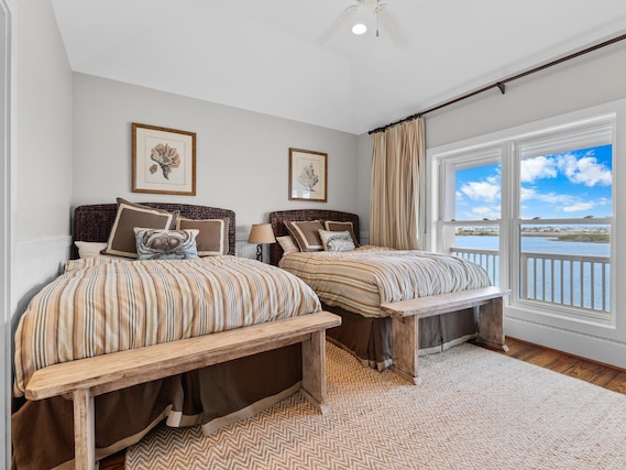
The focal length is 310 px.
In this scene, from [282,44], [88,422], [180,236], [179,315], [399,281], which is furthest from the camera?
[282,44]

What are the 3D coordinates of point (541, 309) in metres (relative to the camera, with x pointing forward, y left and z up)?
(2.65, -2.06, -0.67)

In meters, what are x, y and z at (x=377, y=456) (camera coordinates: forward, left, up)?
(1.32, -0.29, -0.97)

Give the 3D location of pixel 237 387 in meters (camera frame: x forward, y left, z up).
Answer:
(1.63, 0.40, -0.81)

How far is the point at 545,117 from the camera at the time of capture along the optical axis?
8.33ft

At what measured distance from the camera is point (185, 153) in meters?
3.36

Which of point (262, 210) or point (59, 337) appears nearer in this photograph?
point (59, 337)

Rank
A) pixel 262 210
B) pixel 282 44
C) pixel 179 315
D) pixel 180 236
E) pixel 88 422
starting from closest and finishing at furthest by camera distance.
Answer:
pixel 88 422 < pixel 179 315 < pixel 180 236 < pixel 282 44 < pixel 262 210

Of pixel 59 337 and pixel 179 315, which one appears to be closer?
pixel 59 337

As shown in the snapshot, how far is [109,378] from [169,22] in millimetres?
3002

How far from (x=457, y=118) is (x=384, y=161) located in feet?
3.38

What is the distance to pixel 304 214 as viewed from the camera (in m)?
4.11

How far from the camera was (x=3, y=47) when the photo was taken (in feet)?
3.90

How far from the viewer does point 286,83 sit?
11.8 ft

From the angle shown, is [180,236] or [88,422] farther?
[180,236]

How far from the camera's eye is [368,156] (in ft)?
14.6

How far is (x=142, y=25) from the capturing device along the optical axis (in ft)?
8.93

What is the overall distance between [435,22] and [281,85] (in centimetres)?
173

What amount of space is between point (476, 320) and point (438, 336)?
49cm

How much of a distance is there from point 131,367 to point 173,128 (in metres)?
2.82

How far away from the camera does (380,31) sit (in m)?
2.99

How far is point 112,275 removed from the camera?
5.45ft

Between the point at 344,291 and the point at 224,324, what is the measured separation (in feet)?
3.57
